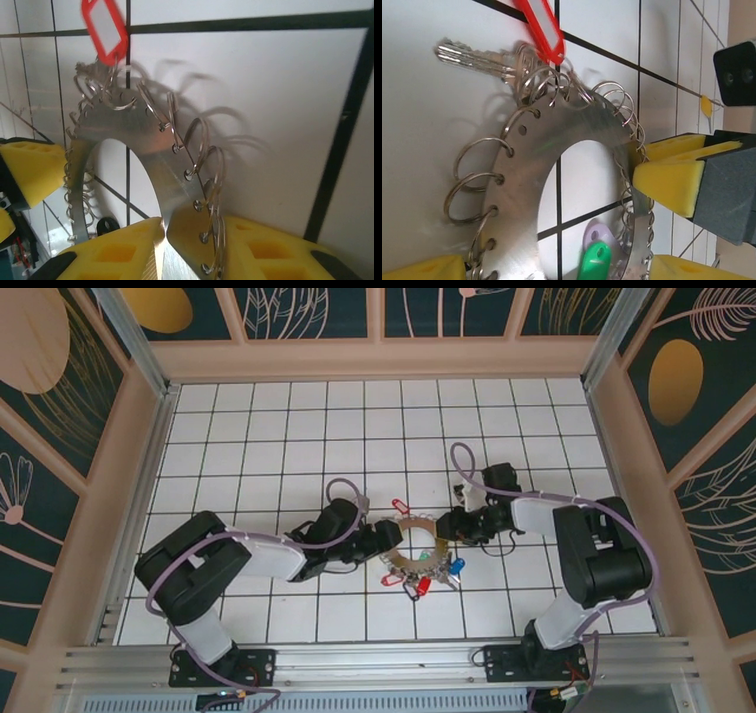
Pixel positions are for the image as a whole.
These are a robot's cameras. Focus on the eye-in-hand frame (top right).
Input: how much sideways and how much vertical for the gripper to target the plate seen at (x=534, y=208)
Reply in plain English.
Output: Needs 1.0 cm left and 0.6 cm up to point at the plate seen at (x=534, y=208).
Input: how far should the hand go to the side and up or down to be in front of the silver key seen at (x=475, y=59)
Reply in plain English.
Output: 3.0 cm left and 6.3 cm up in the gripper's own frame.
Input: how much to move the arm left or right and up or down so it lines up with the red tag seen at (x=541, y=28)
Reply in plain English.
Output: Shift 0.7 cm left and 7.4 cm up.
